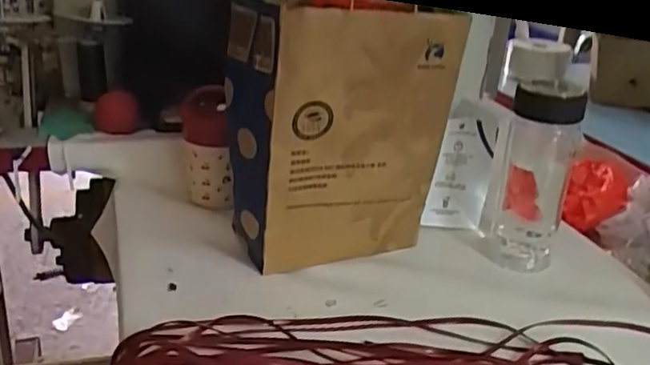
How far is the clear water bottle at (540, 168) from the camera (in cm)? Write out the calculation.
Edge pixels: (548, 40), (532, 271)
Actual size ≈ 28.4 cm
Size in the image = sqrt((548 - 532)^2 + (271 - 40)^2) = 232 px
Focal length ≈ 630 px
Depth = focal length * actual size / size in the image = 630 * 28.4 / 232 = 77.1 cm
